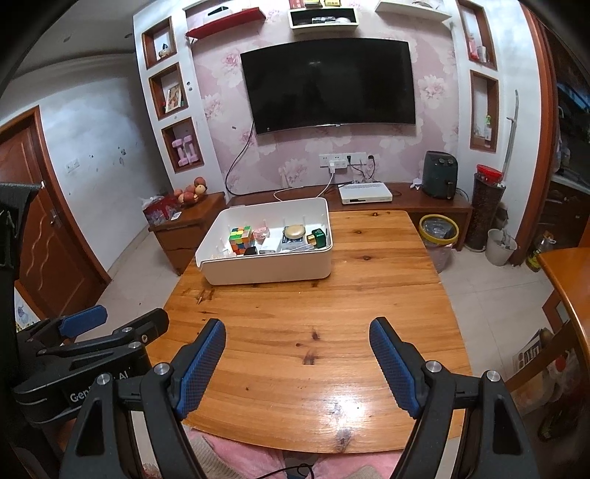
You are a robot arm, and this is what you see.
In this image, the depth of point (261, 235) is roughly 60.5 cm.
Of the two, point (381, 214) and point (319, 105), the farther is point (319, 105).
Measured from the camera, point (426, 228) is 117.7 cm away.
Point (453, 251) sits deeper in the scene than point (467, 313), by 37.9 cm.
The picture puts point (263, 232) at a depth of 60.8 cm.
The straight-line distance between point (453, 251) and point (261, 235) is 141.9 cm.
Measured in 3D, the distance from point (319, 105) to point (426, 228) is 98.5 cm.
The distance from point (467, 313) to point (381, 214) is 86.8 cm.
